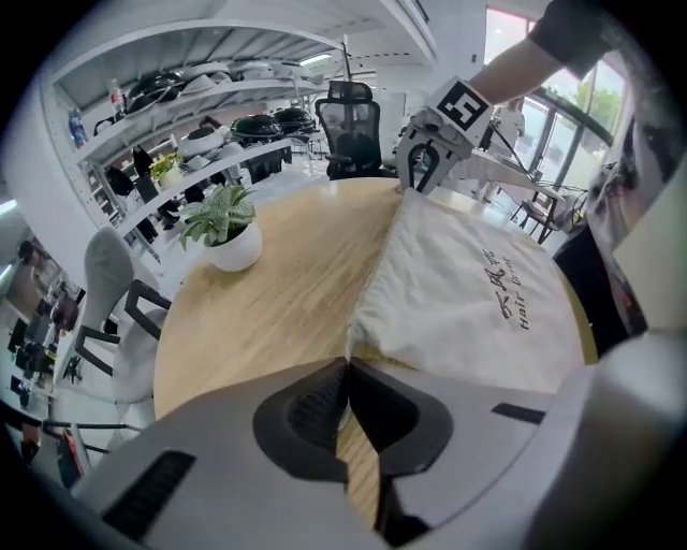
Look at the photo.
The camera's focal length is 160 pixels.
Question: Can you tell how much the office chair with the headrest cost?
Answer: No, I can't tell its price

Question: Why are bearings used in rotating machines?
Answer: Bearings support moving parts and reduce friction so that they turn smoothly.

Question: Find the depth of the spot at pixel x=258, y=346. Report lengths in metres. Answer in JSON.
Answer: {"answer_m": 0.113}

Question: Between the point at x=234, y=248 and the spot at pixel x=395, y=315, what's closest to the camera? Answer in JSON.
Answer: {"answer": "spot at pixel x=395, y=315"}

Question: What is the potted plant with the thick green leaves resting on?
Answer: The potted plant is resting on the round wooden table.

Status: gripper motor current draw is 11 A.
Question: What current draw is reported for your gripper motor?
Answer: The gripper motor's reported current draw is 11 A.

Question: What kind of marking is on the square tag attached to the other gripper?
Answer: A black and white fiducial-style pattern

